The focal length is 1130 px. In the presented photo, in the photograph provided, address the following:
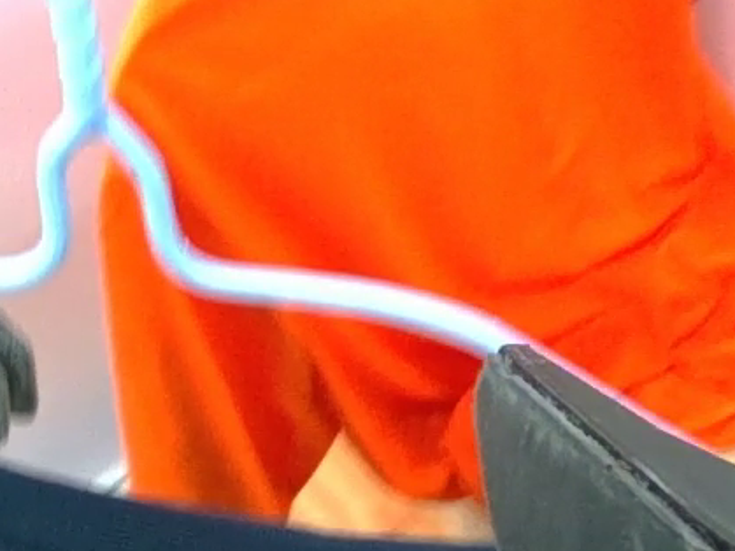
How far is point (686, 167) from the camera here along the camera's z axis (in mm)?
675

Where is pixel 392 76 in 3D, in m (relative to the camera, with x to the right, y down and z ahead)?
(0.009, -0.084, 0.479)

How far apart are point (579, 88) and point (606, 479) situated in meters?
0.550

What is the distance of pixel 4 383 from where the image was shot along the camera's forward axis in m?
0.162

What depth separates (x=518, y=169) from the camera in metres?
0.621

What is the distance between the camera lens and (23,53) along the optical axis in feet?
1.904

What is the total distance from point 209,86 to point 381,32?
11.2cm

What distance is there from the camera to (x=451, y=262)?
0.587 metres

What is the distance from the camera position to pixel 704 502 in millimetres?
97

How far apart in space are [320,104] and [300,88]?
0.016m

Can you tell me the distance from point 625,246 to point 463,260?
0.129m

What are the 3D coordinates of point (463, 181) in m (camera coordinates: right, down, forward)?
(0.045, -0.047, 0.569)

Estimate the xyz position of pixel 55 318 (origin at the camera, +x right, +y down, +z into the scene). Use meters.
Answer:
(-0.194, 0.027, 0.680)

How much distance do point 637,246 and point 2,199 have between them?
14.43 inches

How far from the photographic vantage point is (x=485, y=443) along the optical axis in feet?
0.484

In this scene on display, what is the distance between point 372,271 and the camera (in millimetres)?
516

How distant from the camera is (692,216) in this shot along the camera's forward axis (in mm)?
679
